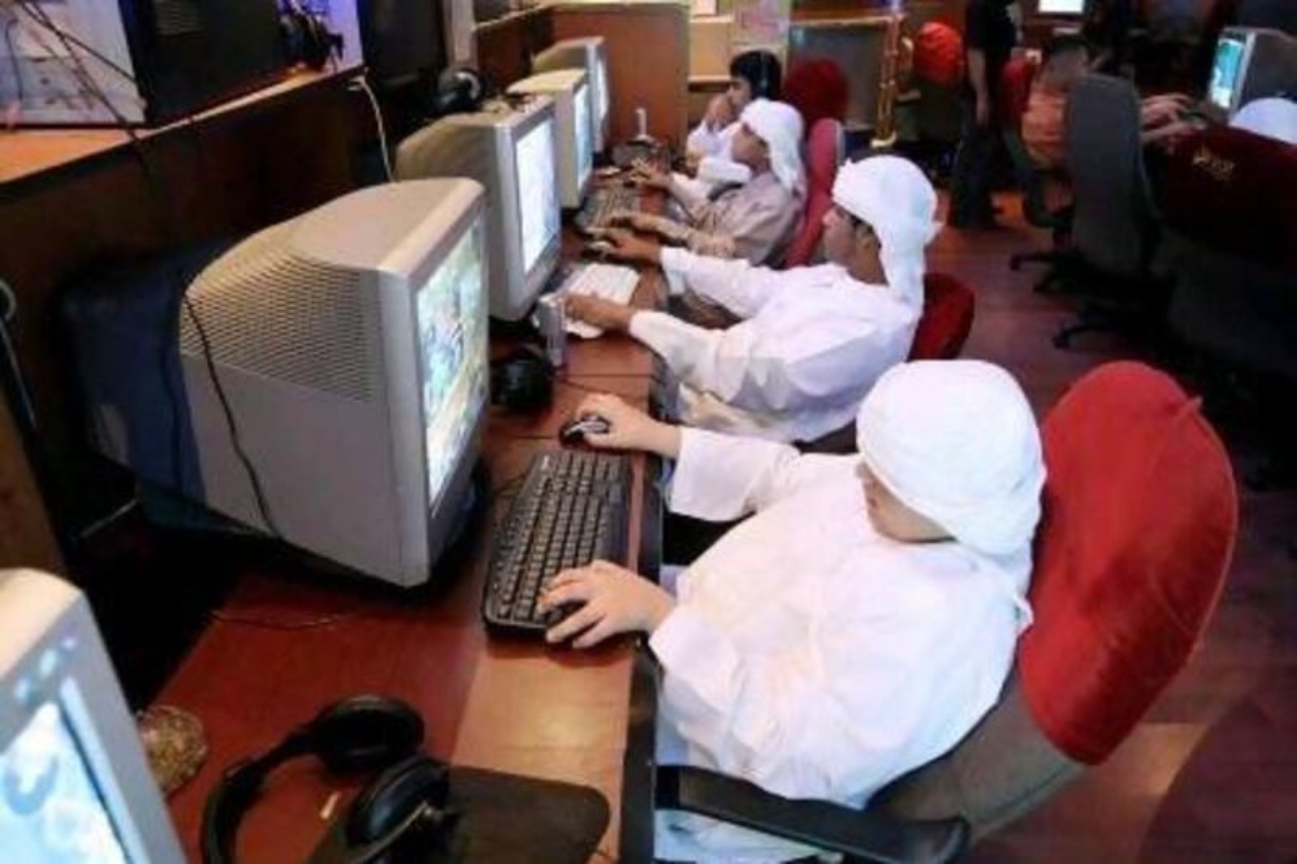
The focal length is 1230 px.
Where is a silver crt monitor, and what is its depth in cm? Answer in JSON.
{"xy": [347, 375], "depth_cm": 121.4}
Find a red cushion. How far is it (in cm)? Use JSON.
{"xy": [1122, 555], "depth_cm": 119.0}
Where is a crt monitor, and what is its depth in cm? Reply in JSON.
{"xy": [508, 187], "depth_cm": 192.9}
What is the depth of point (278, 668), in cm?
131.7
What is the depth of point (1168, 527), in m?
1.16
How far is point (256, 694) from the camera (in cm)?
128.2
